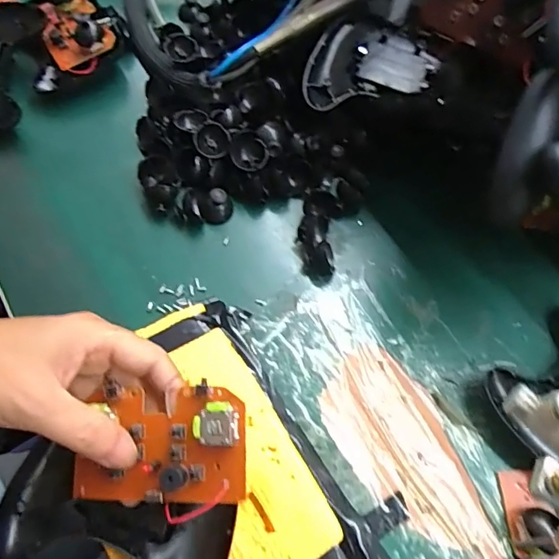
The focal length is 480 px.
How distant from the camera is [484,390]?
33.3cm

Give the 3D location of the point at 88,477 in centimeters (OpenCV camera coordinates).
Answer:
(-9.8, 10.2, 24.4)

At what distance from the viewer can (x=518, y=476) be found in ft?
1.025

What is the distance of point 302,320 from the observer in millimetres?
349

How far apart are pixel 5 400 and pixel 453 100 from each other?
1.185 ft

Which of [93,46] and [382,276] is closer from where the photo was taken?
[382,276]

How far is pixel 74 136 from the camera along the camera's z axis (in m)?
0.424

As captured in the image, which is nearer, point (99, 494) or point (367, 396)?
point (99, 494)

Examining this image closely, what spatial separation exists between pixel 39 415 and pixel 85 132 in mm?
299

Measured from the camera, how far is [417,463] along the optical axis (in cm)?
31.3

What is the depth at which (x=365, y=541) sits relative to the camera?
29.1 centimetres

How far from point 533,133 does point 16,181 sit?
0.381 meters

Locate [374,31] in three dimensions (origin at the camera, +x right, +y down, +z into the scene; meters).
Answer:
(0.076, -0.199, 0.391)

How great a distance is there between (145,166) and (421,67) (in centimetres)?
23.6

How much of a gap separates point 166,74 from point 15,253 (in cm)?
20.4

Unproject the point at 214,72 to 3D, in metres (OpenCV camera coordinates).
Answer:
(-0.056, -0.175, 0.405)

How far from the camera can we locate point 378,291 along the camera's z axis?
0.367m

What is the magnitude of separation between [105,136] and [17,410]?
0.950 ft

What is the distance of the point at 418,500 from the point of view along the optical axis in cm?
30.5

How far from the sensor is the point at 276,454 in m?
0.291

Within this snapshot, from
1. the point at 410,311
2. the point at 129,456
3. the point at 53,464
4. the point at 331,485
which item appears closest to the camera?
the point at 129,456

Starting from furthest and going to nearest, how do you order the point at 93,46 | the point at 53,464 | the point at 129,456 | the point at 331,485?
the point at 93,46
the point at 331,485
the point at 53,464
the point at 129,456

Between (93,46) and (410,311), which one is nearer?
(410,311)
